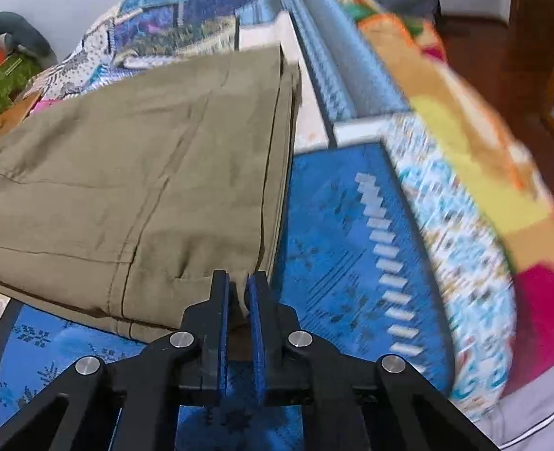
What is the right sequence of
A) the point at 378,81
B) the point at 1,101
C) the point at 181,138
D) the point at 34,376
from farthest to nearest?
the point at 1,101 > the point at 378,81 > the point at 181,138 > the point at 34,376

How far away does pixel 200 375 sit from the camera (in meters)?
0.07

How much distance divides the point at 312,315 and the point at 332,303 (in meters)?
0.01

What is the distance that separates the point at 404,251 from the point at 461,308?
49mm

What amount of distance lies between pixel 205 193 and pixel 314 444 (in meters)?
0.15

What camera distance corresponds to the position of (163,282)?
0.13m

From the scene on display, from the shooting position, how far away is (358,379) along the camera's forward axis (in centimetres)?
6.8

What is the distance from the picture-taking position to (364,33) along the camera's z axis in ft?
1.08

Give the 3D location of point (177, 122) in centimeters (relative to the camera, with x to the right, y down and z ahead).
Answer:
(-8.0, -8.4, 22.7)

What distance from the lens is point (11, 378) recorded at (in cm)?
8.9

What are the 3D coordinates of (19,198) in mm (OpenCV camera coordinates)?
(-187, -17, 160)

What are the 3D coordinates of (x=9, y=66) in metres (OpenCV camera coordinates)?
(-1.438, -0.868, 0.975)

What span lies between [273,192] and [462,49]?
68.54 inches

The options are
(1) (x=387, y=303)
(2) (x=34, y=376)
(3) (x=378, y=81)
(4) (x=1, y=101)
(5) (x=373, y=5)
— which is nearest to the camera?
(2) (x=34, y=376)

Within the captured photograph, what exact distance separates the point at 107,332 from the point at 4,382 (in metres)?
0.07

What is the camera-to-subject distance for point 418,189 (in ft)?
0.62

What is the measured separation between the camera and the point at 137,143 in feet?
0.68

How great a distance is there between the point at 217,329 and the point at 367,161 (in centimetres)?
17.7

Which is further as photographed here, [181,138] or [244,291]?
[181,138]

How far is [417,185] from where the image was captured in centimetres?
19.1

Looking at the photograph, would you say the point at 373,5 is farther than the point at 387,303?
Yes

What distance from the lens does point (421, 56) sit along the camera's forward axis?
30.1 centimetres

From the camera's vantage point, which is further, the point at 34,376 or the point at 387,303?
the point at 387,303
